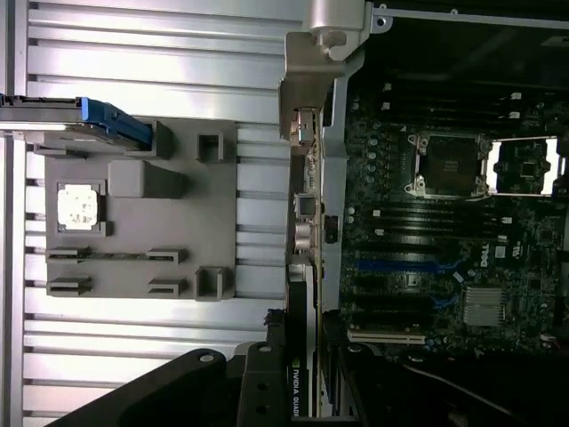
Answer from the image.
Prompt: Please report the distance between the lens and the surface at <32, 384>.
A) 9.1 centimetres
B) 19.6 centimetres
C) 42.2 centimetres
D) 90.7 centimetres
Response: C)

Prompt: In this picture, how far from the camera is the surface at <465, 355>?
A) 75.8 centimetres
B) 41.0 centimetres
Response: B)

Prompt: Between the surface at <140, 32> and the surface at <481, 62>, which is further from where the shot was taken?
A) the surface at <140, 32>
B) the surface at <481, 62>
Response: A)

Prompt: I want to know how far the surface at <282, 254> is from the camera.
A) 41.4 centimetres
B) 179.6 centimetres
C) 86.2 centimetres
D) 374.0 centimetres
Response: A)

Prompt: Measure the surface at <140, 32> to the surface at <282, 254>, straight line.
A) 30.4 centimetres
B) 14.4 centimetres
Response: A)

